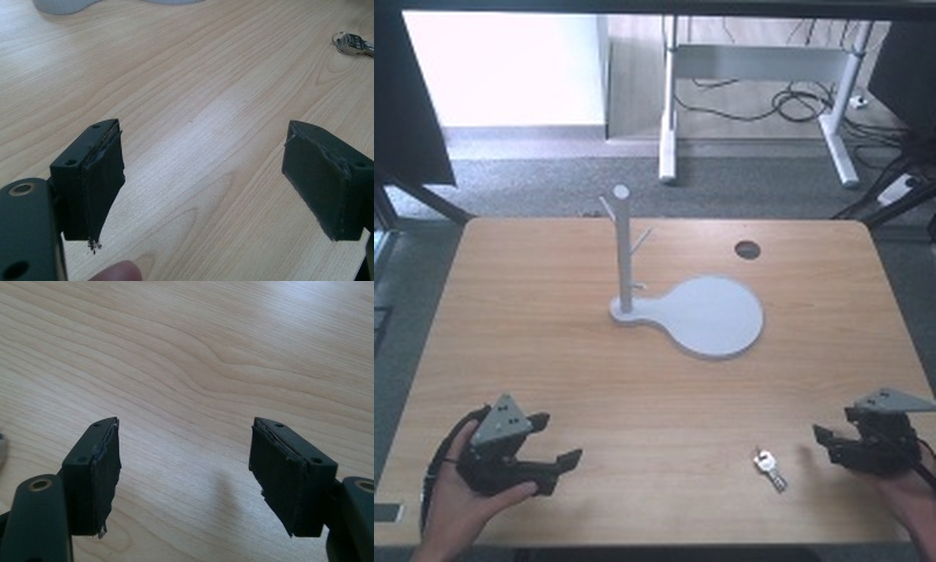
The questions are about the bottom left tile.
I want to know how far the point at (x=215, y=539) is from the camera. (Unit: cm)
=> 11.8 centimetres
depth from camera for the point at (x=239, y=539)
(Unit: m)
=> 0.119 metres
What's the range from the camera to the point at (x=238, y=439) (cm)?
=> 14.3 centimetres
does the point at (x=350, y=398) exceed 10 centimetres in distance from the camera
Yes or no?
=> yes
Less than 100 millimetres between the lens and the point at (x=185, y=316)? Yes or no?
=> no
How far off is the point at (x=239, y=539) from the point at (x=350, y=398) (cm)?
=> 10.8 centimetres
